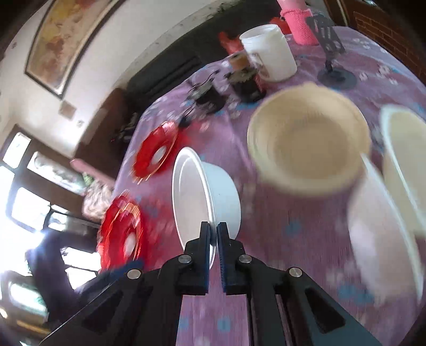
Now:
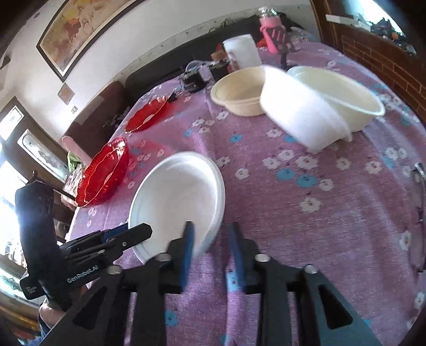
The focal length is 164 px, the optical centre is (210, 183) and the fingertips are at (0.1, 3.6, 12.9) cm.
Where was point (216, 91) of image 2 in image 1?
[254, 137]
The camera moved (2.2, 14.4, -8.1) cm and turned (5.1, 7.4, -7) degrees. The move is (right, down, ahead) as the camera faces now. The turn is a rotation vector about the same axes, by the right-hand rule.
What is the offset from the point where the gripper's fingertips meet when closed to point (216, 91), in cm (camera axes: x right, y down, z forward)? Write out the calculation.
Same point in image 1: (254, 137)
Lens distortion: too large to triangulate
Depth by eye ≈ 27.4 cm
Right of the camera ≈ 1.2 cm
Down from the camera ≈ -17.3 cm
Offset = (right, down, depth) - fingertips = (1.2, -17.3, 27.4) - (0.1, 3.6, 12.9) = (1.1, -20.9, 14.5) cm
If I closed now, would that point be between the fingertips? no
